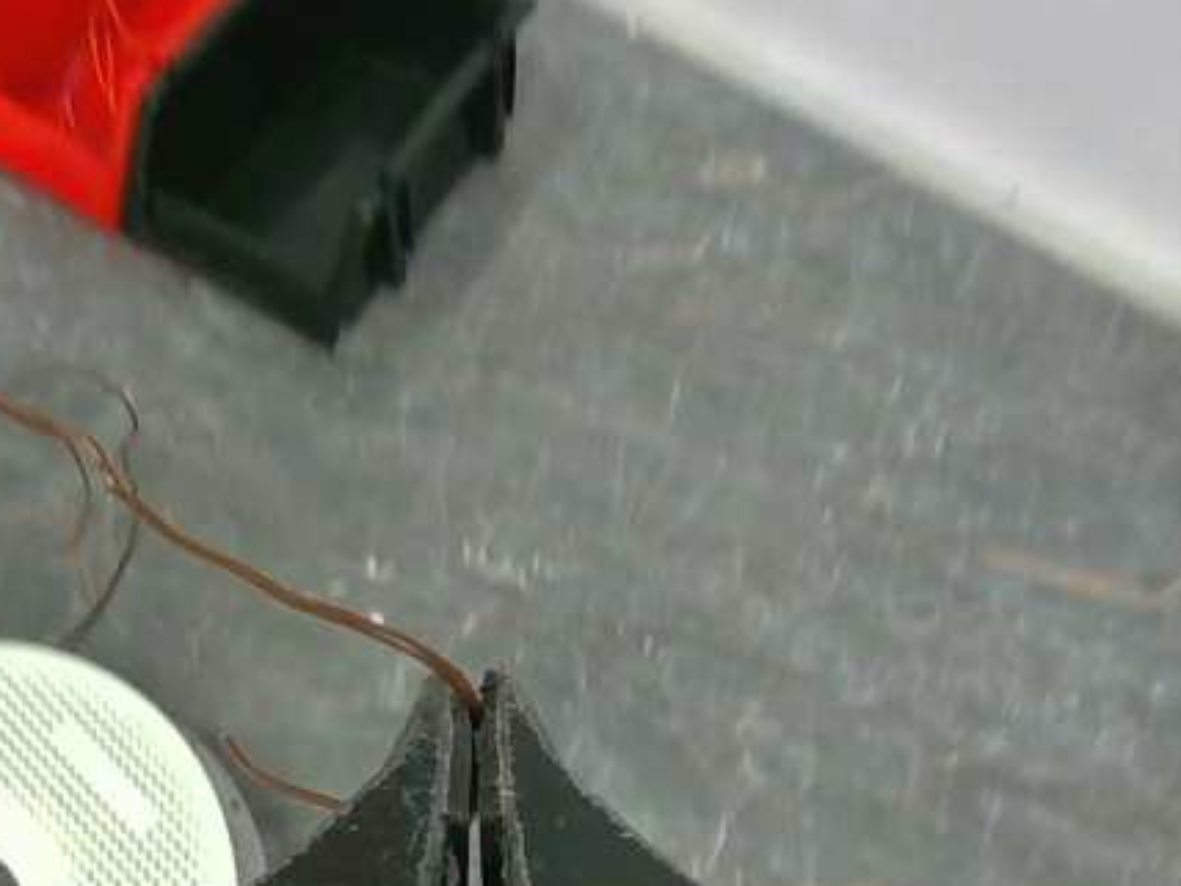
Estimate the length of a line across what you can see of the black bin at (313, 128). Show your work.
Real size ≈ 12.9 cm
Opposite edges: (197, 42), (452, 186)
Apparent size = √((452 − 197)² + (186 − 42)²) = 293 px
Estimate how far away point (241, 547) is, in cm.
47.8
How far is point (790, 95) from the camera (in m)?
0.570
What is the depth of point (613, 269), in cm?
53.0
